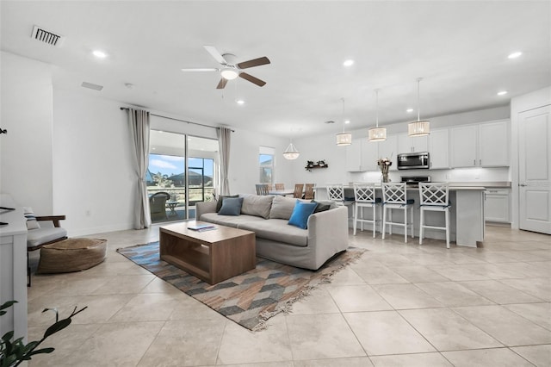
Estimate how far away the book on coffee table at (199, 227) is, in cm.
332.2
